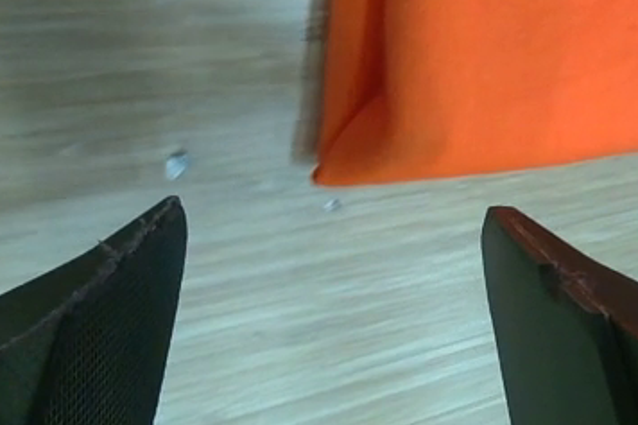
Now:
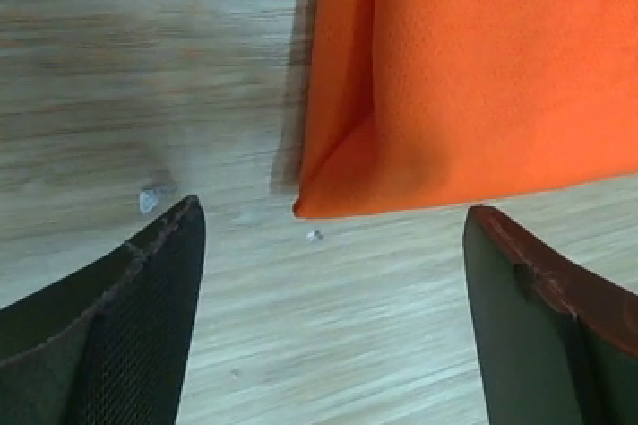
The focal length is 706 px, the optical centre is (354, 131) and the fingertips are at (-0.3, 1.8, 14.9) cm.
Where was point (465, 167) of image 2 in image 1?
[474, 141]
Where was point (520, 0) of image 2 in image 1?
out of view
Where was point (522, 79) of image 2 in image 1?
[529, 55]
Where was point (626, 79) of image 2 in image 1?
[635, 57]
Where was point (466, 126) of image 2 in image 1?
[475, 100]
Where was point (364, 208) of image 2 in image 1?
[379, 179]
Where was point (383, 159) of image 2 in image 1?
[396, 132]
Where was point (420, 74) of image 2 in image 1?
[429, 49]
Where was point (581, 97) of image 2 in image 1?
[590, 74]
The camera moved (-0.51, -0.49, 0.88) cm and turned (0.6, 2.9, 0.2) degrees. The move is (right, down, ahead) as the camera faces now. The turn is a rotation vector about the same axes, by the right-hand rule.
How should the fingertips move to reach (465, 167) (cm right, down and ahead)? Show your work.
In image 1: (474, 141)
Lens distortion: small
Without the rotation = (474, 141) rotated by (-0.6, -2.9, -0.2) degrees = (438, 148)
Shift in x = 438 − 465 = -27 px
Pixels from centre = 438 − 354 = 84 px
Depth = (focal length × move right − pixels from centre × move ahead) / shift = (706 × (-0.51) − 84 × 0.88) / (-27) = (-360.06 − 73.92) / (-27) = -433.98 / (-27) = 16.1 cm
Right of the camera = (x − centre x) × depth / focal length = (465 − 354) × 16.1 / 706 = 2.5 cm
Down from the camera = (y − centre y) × depth / focal length = (167 − 131) × 16.1 / 706 = 0.8 cm
From the fingertips = (right, down, depth) − fingertips = (2.5, 0.8, 16.1) − (-0.3, 1.8, 14.9) = (2.8, -1.0, 1.2) cm
Is that point where the fingertips would close? maybe
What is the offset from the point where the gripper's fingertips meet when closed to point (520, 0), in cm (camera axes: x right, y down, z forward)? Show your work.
In image 1: out of view, so can't triangulate
Depth by eye ≈ 15.3 cm
Right of the camera = (x − centre x) × depth / focal length = (520 − 354) × 15.3 / 706 = 3.6 cm
Down from the camera = (y − centre y) × depth / focal length = (0 − 131) × 15.3 / 706 = -2.8 cm
From the fingertips = (right, down, depth) − fingertips = (3.6, -2.8, 15.3) − (-0.3, 1.8, 14.9) = (3.9, -4.6, 0.4) cm
Is that point where the fingertips would close? no
